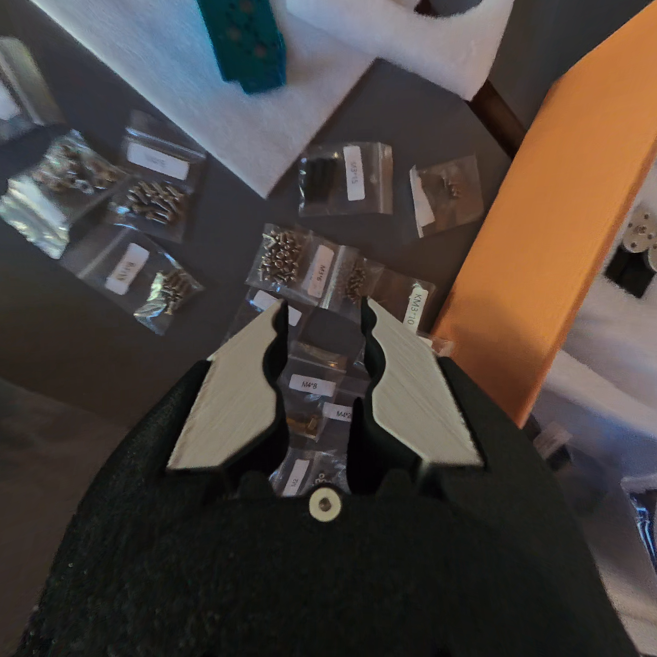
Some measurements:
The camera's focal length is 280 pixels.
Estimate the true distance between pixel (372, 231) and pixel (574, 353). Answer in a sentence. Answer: I get 5.0 in.
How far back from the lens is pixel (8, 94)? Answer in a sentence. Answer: It's about 5.4 in away.
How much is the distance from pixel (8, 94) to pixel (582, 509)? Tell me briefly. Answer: roughly 15.5 in
